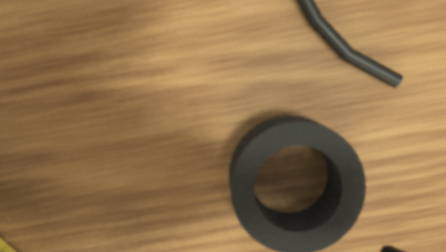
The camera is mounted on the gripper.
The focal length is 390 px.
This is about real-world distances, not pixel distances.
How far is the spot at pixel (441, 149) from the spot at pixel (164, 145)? 114 mm
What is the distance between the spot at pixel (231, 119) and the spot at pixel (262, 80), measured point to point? 21 mm
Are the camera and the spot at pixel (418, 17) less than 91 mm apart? No
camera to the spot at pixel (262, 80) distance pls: 154 mm
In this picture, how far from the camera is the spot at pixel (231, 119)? 157 mm
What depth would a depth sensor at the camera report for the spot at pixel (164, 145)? 158 mm
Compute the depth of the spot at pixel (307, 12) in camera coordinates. 146 mm
